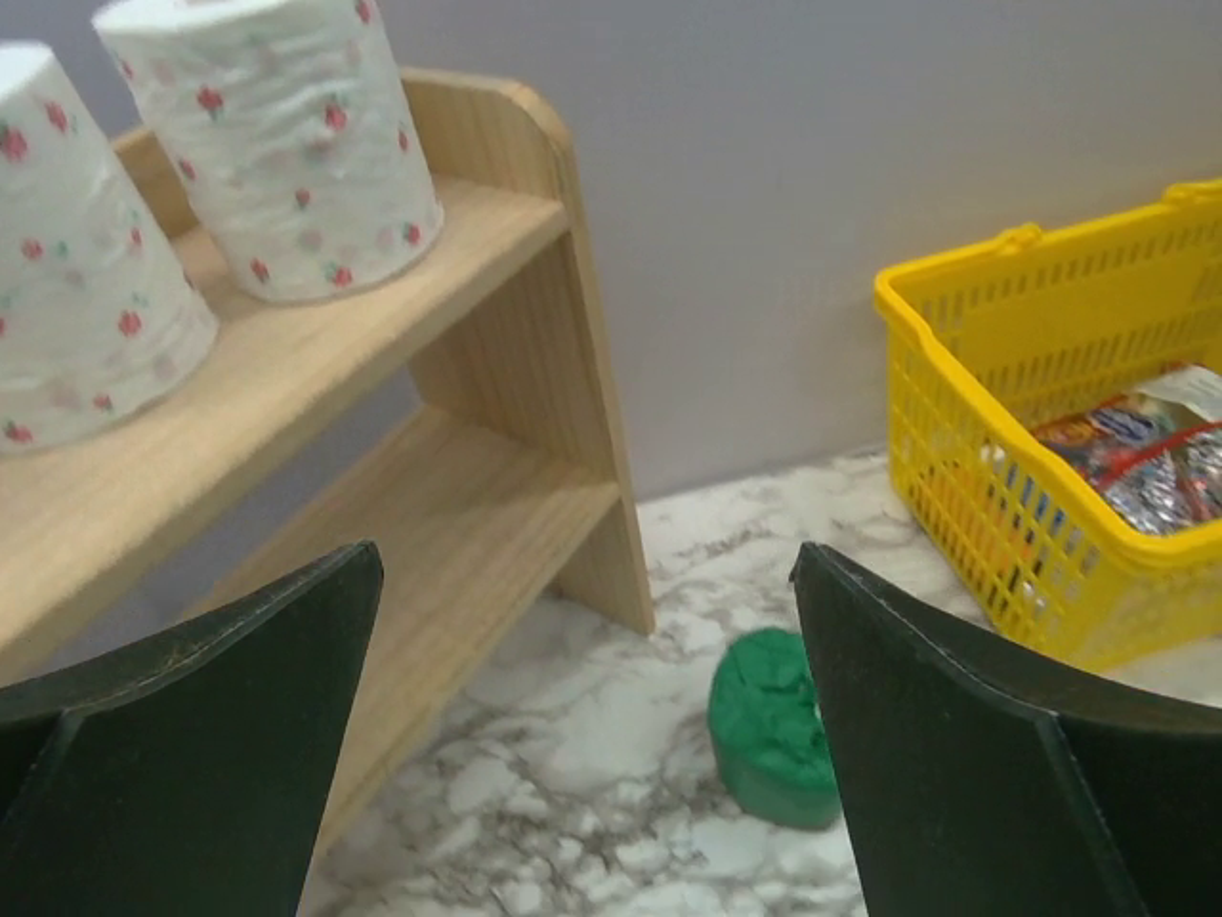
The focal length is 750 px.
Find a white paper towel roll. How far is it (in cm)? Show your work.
Pixel: (273, 100)
Endpoints: (179, 165), (401, 90)
Size in the image = sqrt((401 - 179)**2 + (165 - 90)**2) = 234 px
True size ~ 9.7 cm
Distance = focal length * true size / size in the image = 750 * 9.7 / 234 = 31.1 cm
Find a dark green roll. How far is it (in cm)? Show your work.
Pixel: (766, 726)
Endpoints: (745, 635), (788, 825)
Size in the image = sqrt((788 - 745)**2 + (825 - 635)**2) = 195 px
True size ~ 14.0 cm
Distance = focal length * true size / size in the image = 750 * 14.0 / 195 = 53.8 cm
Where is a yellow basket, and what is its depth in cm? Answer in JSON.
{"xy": [1016, 329], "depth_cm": 68.7}
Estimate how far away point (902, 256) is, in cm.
65.5
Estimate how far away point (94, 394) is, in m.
0.285
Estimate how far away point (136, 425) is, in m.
0.297
